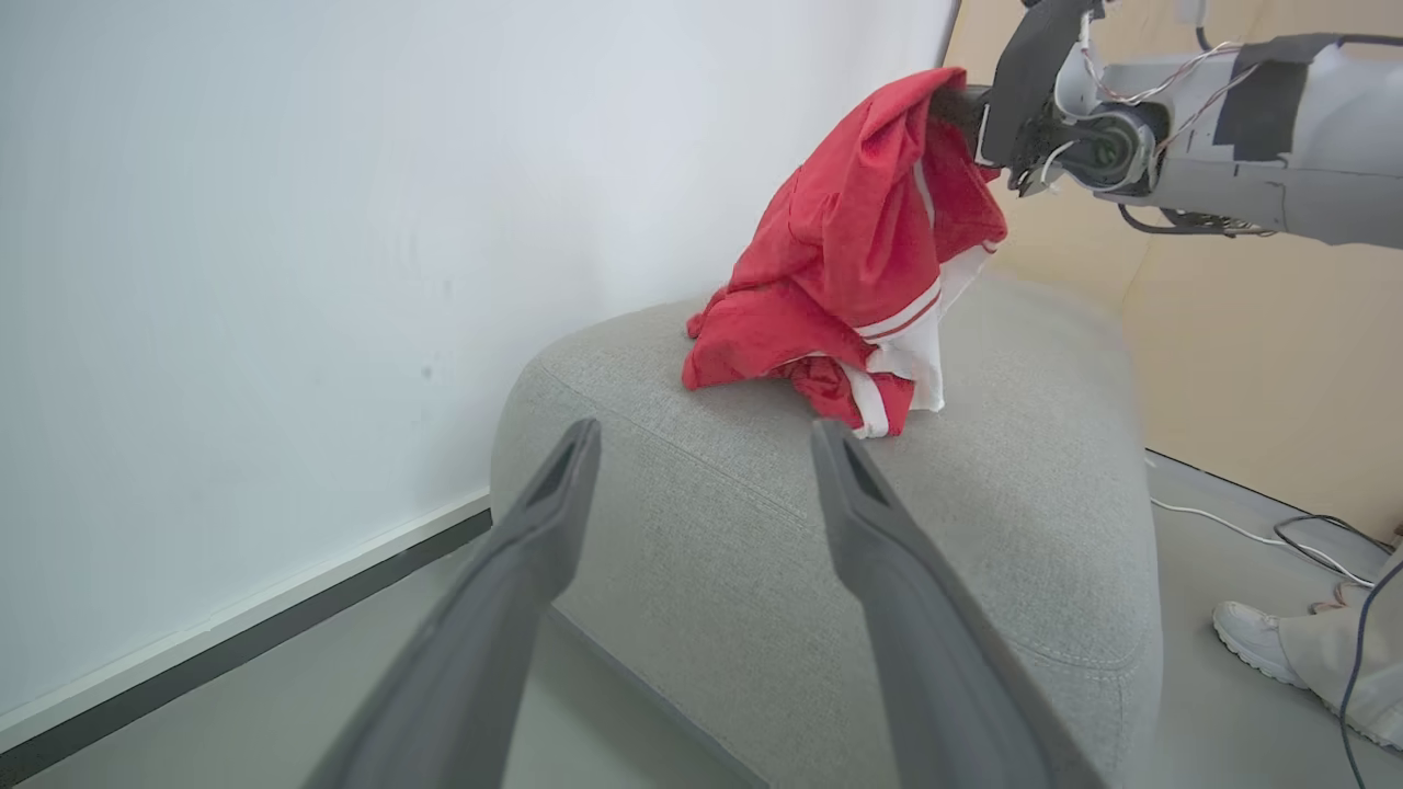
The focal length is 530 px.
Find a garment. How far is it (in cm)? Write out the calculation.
Pixel: (879, 233)
Edge pixels: (804, 394), (923, 73)
Apparent size = sqrt((923 - 804)^2 + (394 - 73)^2) = 342 px
Physical size: about 22.1 cm
Depth = focal length * physical size / apparent size = 530 * 22.1 / 342 = 34.2 cm
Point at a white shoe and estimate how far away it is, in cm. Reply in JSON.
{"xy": [1244, 626], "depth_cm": 78.2}
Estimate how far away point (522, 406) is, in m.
0.470
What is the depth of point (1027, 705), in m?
0.062
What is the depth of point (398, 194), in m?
0.450
